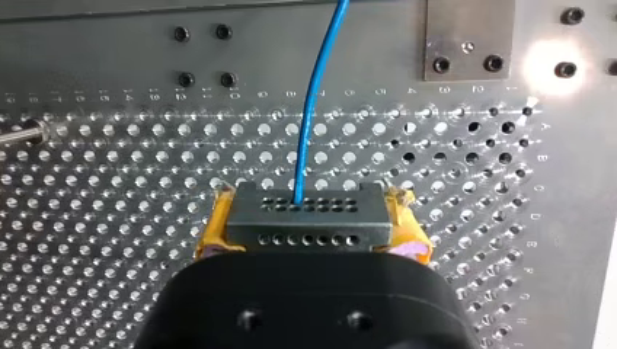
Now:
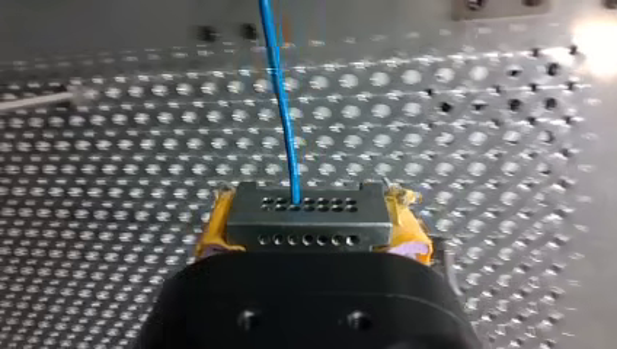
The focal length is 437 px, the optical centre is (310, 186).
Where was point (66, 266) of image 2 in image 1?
[25, 301]
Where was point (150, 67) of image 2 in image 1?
[124, 107]
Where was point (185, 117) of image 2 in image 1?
[157, 156]
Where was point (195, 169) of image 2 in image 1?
[165, 207]
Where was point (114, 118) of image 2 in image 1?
[83, 155]
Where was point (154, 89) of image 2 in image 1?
[127, 128]
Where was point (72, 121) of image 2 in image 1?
[40, 156]
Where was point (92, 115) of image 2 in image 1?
[61, 151]
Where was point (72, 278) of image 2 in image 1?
[31, 313]
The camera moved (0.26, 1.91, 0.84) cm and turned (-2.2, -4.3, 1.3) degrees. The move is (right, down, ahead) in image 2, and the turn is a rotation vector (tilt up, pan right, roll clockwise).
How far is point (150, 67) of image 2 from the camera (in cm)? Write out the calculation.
In image 1: (124, 107)
Lens distortion: small
With the camera's turn undone = (124, 107) rotated by (2.2, 4.3, -1.3) degrees = (159, 96)
Shift in y = 96 - 67 = 29 px
Pixels from centre = 96 - 186 = -90 px
Depth = (focal length · move down - pixels from centre · move ahead) / shift = (437 · 1.91 - (-90) · 0.84) / 29 = (834.67 - (-75.6)) / 29 = 910.27 / 29 = 31.4 cm
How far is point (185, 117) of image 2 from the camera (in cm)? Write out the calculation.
In image 1: (157, 156)
Lens distortion: small
With the camera's turn undone = (157, 156) rotated by (2.2, 4.3, -1.3) degrees = (192, 143)
Shift in y = 143 - 117 = 26 px
Pixels from centre = 143 - 186 = -43 px
Depth = (focal length · move down - pixels from centre · move ahead) / shift = (437 · 1.91 - (-43) · 0.84) / 26 = (834.67 - (-36.12)) / 26 = 870.79 / 26 = 33.5 cm
